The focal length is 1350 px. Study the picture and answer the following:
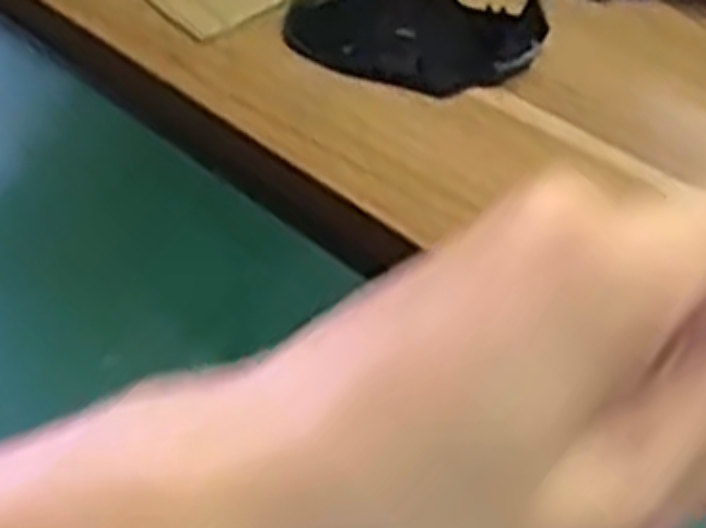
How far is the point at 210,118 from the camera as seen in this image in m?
0.55

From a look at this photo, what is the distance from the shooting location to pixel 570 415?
243 mm

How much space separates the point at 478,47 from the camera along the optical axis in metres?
0.58

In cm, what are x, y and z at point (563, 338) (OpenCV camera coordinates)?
(3.8, 1.3, 24.0)

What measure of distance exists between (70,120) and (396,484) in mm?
394

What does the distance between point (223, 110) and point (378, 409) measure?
333 millimetres

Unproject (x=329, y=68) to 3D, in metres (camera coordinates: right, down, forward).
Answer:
(-0.010, -0.085, 0.585)

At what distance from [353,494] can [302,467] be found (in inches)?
0.42

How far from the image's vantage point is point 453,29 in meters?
0.60

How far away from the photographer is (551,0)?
59.6cm

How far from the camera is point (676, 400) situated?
255 mm

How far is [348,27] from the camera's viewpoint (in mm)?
605

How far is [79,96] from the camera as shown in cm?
60.3

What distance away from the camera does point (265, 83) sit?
0.58m

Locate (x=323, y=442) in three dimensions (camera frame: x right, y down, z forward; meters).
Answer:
(-0.005, 0.032, 0.250)

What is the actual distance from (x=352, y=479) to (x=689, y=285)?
0.07 meters
